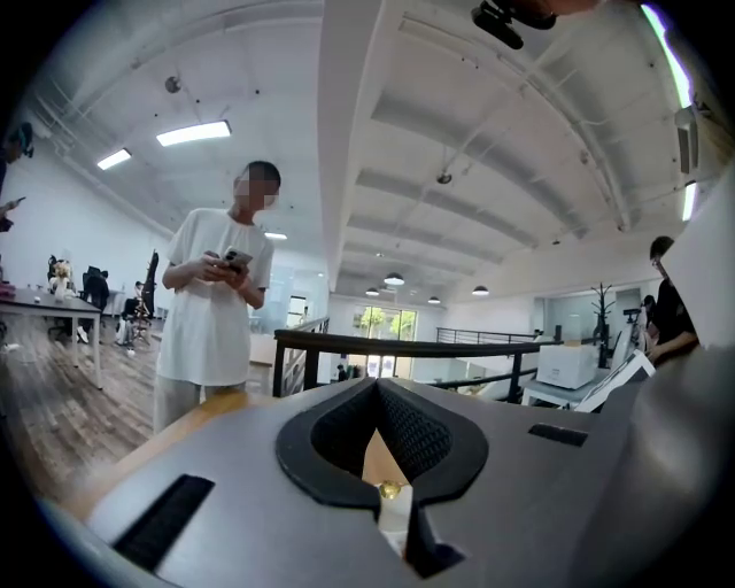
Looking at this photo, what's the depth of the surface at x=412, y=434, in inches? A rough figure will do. 3in
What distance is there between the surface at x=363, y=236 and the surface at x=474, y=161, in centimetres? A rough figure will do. 359cm
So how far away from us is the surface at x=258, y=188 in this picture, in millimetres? 584mm
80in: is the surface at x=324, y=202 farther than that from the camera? no
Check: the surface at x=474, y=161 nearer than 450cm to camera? yes
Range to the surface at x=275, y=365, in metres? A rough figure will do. 0.67m
